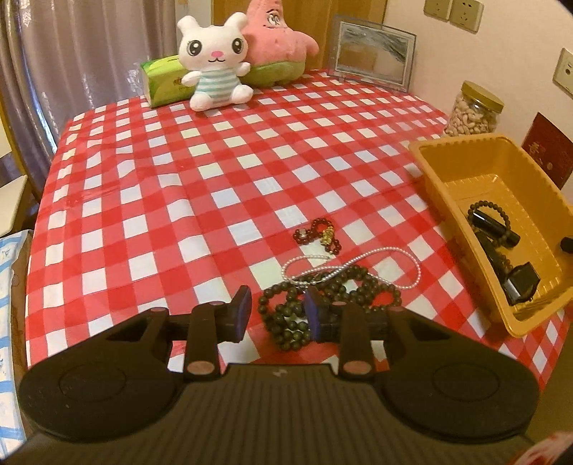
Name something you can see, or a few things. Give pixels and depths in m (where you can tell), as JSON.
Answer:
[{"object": "orange tray", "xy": [441, 190], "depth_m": 0.249}, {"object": "red bead bracelet", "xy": [319, 234]}, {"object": "green tissue pack", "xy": [161, 81], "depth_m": 0.399}, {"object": "white pearl necklace", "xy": [345, 266]}]

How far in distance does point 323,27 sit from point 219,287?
663mm

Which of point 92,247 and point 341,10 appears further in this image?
point 341,10

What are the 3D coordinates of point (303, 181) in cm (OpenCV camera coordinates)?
(2.9, -5.6, 32.4)

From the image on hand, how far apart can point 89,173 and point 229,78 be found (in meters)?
0.275

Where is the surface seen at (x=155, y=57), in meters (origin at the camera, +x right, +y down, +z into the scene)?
(-0.619, -0.846, 1.036)

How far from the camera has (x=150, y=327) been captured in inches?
3.05

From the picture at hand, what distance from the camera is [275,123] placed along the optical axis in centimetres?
41.2

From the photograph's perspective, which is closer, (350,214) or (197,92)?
(350,214)

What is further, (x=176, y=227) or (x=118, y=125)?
(x=118, y=125)

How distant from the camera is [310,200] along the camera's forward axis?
0.997 feet

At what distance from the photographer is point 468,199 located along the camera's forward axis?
12.00 inches

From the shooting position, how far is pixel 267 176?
32.6 cm

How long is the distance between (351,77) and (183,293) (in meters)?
0.618

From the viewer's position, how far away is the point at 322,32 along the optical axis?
545 mm

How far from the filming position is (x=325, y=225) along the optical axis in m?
0.281

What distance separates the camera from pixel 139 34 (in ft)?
2.957

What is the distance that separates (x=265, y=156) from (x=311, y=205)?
10.5 cm
